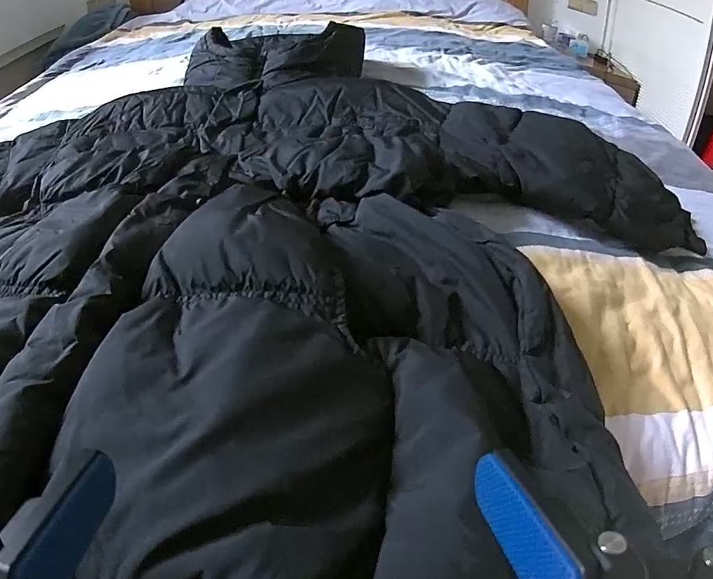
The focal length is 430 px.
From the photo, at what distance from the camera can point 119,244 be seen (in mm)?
243

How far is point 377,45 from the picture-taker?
0.97m

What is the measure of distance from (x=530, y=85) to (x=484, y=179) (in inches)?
23.61

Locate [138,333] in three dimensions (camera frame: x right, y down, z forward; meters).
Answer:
(-0.102, 0.019, 0.184)

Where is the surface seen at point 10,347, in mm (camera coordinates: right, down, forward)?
(-175, 26, 168)

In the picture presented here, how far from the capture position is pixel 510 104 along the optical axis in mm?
679

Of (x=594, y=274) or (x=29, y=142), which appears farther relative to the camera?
(x=29, y=142)

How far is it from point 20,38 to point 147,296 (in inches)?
84.42

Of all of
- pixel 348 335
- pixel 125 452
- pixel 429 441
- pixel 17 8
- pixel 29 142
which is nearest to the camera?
pixel 125 452

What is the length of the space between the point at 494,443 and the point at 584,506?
2.12 inches

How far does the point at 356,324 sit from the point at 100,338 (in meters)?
0.14

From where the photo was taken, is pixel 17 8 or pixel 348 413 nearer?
pixel 348 413

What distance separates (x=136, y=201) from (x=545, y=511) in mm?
338

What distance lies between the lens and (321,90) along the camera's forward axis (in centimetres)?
51.8

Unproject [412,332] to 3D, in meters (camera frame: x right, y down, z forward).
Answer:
(0.034, 0.025, 0.259)

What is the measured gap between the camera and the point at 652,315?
34.9 cm

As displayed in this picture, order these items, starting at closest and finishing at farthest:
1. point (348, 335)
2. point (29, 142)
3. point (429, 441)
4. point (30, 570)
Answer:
point (30, 570), point (429, 441), point (348, 335), point (29, 142)

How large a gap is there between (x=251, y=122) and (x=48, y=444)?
1.452 ft

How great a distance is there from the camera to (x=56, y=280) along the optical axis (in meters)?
0.23

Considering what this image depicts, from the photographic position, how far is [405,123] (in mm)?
472

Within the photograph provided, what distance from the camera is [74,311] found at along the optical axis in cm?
18.6

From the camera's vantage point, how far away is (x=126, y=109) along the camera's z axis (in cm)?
48.3

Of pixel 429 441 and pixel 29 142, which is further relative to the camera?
pixel 29 142
